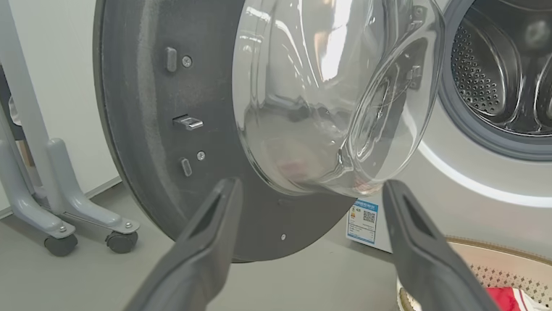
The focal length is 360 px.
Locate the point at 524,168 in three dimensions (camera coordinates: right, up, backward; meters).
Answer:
(0.414, -0.022, -0.543)

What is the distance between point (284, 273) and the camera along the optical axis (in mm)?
671

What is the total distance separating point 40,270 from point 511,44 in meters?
0.858

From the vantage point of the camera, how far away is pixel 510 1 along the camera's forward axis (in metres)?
0.485

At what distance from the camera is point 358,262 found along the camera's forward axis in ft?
2.298

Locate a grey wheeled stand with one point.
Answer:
(41, 163)

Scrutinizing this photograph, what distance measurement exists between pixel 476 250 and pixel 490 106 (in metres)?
0.255

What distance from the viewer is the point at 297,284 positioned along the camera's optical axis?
0.646 meters

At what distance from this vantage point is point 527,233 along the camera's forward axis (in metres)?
0.567

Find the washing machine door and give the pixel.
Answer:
(173,64)

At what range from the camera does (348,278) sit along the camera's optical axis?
0.666 metres

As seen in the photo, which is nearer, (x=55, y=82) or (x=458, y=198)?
(x=458, y=198)

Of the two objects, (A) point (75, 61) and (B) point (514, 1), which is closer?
(B) point (514, 1)

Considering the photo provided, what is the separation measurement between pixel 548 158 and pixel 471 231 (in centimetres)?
18.9

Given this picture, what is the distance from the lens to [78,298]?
59.0 cm

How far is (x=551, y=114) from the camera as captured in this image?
506 mm

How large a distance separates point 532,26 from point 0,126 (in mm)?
1027

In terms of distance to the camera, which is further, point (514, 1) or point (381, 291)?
point (381, 291)

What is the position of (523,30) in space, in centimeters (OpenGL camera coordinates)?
(37.9, 19.3, -49.5)
